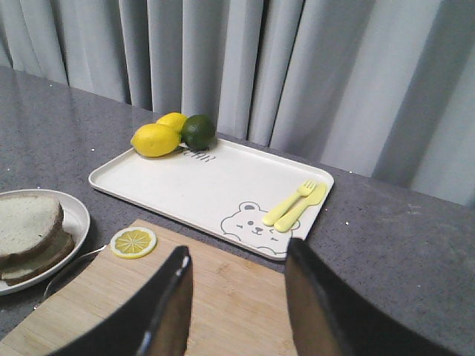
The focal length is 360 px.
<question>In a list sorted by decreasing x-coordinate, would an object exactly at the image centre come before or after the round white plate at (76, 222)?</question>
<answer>before</answer>
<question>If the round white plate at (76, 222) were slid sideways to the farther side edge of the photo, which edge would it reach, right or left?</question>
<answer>right</answer>
